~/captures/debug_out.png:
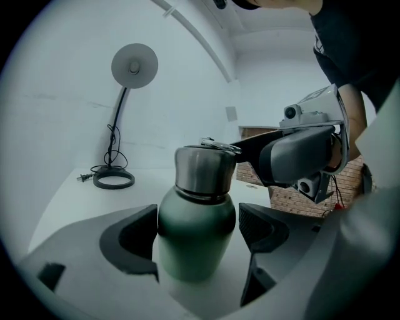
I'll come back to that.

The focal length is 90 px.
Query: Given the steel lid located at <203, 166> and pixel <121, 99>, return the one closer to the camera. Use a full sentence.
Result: Comparing the steel lid located at <203, 166> with pixel <121, 99>, the nearer to the camera is the steel lid located at <203, 166>.
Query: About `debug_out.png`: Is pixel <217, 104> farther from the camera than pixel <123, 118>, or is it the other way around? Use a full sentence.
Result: Of pixel <217, 104> and pixel <123, 118>, the one farther from the camera is pixel <217, 104>.
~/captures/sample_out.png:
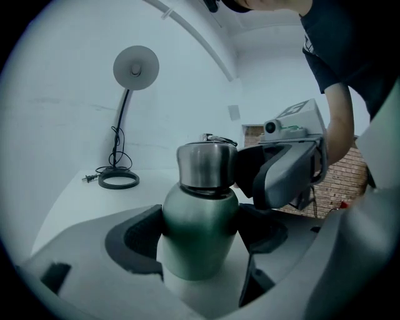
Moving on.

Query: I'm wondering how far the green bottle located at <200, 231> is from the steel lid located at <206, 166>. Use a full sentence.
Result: The vector from the steel lid located at <206, 166> to the green bottle located at <200, 231> has a length of 5.6 centimetres.
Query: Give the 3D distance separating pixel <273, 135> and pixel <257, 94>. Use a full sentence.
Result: Pixel <257, 94> lies at a distance from pixel <273, 135> of about 163.6 centimetres.
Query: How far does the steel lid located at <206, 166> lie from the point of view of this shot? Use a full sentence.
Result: Relative to the camera, the steel lid located at <206, 166> sits at a depth of 7.3 centimetres.
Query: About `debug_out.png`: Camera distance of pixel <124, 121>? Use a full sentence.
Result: The depth of pixel <124, 121> is 38.2 centimetres.
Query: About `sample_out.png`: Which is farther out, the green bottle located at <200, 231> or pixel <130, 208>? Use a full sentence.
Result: Between pixel <130, 208> and the green bottle located at <200, 231>, the one that lies farther from the camera is pixel <130, 208>.
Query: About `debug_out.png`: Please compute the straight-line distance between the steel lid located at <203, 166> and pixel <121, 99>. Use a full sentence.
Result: The direct distance between the steel lid located at <203, 166> and pixel <121, 99> works out to 47.6 centimetres.
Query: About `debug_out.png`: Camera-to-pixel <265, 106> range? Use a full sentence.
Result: The depth of pixel <265, 106> is 112.9 centimetres.
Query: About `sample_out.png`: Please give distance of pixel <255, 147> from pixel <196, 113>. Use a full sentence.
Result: In the real scene, pixel <255, 147> and pixel <196, 113> are separated by 76.3 centimetres, point to point.
